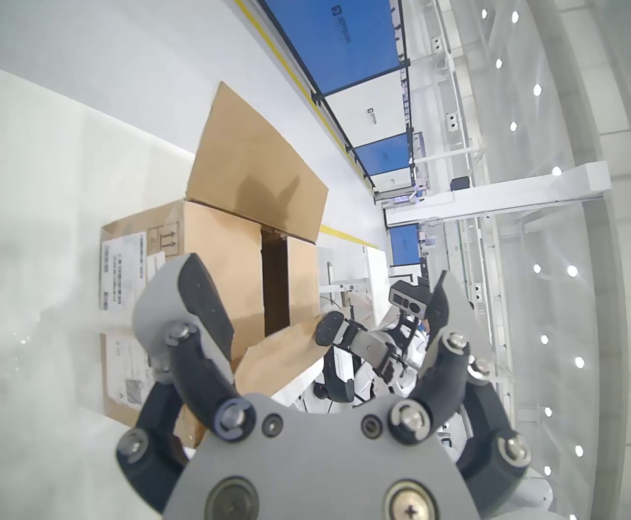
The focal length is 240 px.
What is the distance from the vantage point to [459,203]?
553.6 cm

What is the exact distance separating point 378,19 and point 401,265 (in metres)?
5.501

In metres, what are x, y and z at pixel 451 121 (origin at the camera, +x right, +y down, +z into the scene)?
(3.027, -3.260, 5.399)

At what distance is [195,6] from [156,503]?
2.090 meters

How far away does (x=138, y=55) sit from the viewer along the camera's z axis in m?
0.959

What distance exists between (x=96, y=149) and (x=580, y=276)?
22.895 feet

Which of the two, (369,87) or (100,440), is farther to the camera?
(369,87)

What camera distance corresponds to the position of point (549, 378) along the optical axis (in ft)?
17.039

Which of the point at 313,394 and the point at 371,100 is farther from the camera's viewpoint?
the point at 371,100

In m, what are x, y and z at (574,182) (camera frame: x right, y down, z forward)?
(4.418, -1.354, 3.774)

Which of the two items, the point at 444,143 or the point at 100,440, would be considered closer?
the point at 100,440

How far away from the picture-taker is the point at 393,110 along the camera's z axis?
316.0 centimetres

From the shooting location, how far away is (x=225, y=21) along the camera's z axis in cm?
148.8

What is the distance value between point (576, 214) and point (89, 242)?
684.1 cm

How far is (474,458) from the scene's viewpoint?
0.062m

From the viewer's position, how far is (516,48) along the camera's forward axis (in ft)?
14.061

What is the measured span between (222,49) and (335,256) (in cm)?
228.2

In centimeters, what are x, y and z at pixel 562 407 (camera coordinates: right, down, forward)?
(536.7, 333.0, 472.1)

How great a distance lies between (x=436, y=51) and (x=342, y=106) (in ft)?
12.429

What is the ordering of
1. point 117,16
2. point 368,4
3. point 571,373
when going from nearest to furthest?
point 117,16
point 368,4
point 571,373

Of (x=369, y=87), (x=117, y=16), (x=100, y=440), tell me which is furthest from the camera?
(x=369, y=87)

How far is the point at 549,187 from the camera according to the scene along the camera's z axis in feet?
13.877

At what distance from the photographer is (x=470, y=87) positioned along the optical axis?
5242mm
